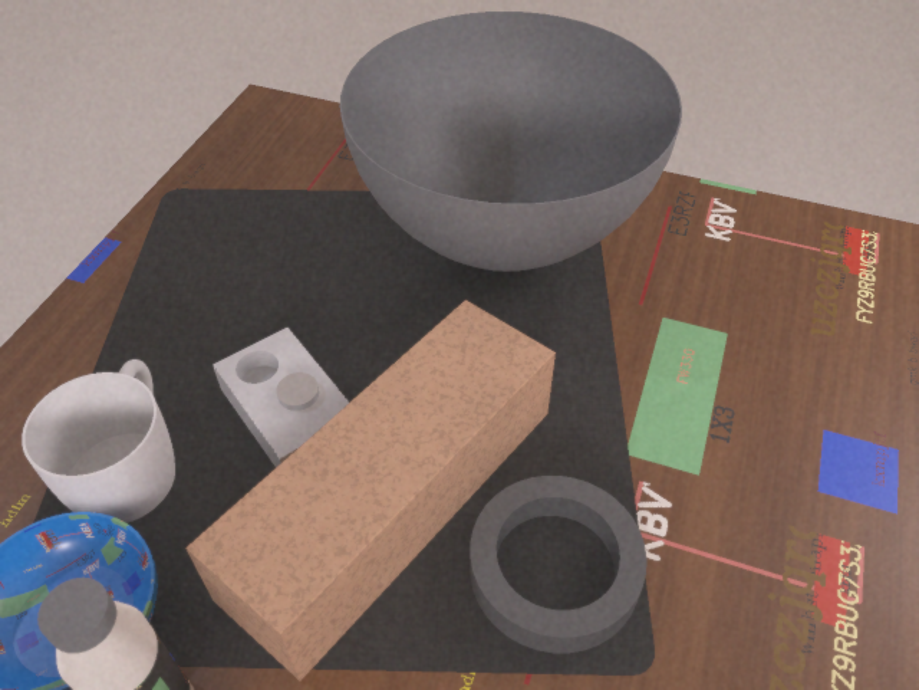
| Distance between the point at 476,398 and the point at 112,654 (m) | 0.25 |
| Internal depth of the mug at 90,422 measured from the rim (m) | 0.06 |
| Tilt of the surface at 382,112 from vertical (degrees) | 22 |
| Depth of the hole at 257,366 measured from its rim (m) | 0.02 |
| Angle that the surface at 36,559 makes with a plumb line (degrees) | 43 |
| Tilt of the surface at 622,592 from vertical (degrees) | 90 |
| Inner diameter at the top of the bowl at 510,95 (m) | 0.26 |
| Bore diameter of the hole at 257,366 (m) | 0.03 |
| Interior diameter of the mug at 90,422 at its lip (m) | 0.08 |
